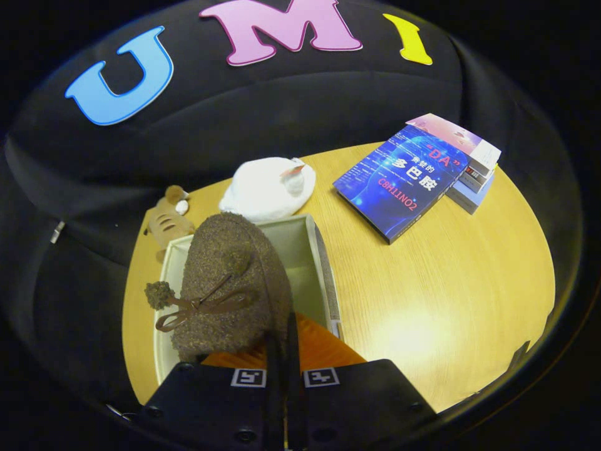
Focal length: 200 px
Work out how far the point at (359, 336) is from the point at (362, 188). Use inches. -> Around 11.6 in, point to point.
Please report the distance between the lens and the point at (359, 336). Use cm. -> Looks like 26.0 cm.
